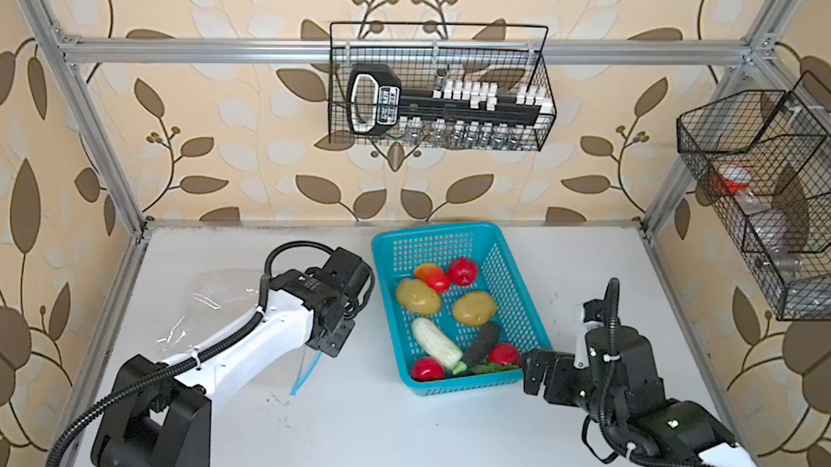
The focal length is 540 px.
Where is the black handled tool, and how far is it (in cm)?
(377, 100), 84.7 cm
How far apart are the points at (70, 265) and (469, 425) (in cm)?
78.5
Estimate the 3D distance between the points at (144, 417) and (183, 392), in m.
0.072
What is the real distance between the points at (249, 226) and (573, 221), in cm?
75.0
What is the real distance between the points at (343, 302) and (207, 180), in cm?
60.4
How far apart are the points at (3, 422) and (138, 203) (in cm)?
56.8
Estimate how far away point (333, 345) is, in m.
0.812
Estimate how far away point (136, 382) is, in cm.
48.0
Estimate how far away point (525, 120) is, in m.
0.859
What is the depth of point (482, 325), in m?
1.030
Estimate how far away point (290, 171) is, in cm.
115.7
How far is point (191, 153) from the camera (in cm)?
111.7
